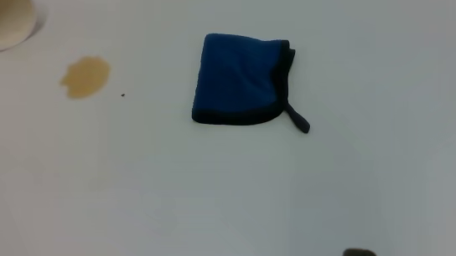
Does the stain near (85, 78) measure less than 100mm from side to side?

yes

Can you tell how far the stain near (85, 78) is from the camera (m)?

0.602m

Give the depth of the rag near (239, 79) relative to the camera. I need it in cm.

58.6cm

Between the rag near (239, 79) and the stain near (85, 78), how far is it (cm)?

18.1cm

